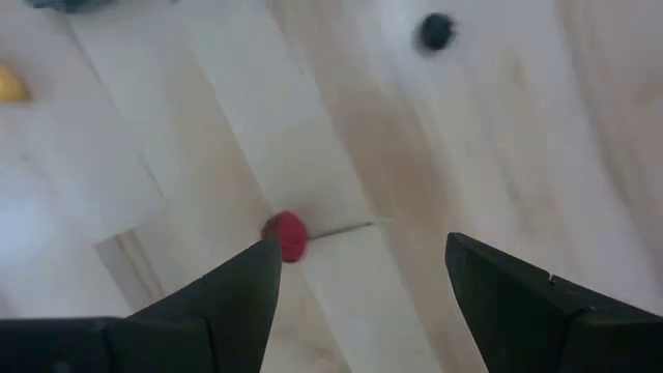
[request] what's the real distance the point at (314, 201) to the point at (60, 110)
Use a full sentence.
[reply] The straight-line distance between the point at (314, 201) and the point at (60, 110) is 12.3cm.
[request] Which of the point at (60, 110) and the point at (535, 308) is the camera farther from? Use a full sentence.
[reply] Depth comparison of the point at (60, 110) and the point at (535, 308): the farther is the point at (60, 110).
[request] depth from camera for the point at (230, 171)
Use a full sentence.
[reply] Seen from the camera, the point at (230, 171) lies at a depth of 15.8cm.
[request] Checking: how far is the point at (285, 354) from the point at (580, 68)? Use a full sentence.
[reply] The actual distance between the point at (285, 354) and the point at (580, 68) is close to 20.0cm.
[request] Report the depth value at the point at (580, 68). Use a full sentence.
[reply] Measured from the camera, the point at (580, 68) is 15.3cm away.
